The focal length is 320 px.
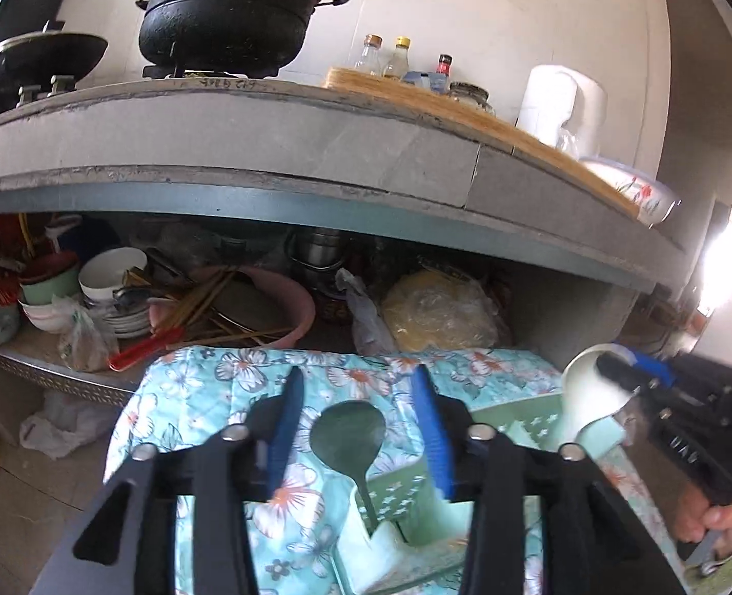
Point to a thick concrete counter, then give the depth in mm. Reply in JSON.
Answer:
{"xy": [254, 140], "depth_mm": 187}

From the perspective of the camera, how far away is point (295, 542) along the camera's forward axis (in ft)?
0.58

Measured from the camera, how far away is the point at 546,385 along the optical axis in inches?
16.03

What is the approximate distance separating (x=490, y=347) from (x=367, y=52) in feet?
2.25

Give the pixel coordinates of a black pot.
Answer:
(229, 16)

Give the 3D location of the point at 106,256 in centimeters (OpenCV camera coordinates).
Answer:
(-51.5, -8.2, 46.4)

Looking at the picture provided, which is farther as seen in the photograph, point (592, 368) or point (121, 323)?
point (121, 323)

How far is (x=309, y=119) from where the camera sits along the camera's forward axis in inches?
7.42

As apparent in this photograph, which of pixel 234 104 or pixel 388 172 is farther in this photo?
pixel 388 172

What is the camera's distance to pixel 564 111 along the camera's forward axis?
0.48 meters

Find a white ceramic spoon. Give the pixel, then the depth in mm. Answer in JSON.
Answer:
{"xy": [587, 396], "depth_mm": 166}

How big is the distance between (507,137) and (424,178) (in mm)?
93

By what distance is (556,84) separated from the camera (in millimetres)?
475

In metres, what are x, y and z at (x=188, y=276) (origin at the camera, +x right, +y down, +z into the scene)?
(-0.328, -0.038, 0.518)

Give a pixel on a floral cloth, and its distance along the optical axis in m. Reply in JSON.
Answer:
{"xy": [214, 380], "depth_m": 0.284}

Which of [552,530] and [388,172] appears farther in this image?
[388,172]

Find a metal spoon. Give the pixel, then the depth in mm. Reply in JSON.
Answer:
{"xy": [350, 432], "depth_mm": 129}

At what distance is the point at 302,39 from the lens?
0.36m

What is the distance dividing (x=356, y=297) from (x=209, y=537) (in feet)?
1.74

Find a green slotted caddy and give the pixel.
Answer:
(393, 493)

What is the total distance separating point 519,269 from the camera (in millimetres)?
666

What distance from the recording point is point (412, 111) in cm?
19.9

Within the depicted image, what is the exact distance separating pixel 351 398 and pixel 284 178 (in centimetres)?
22.0
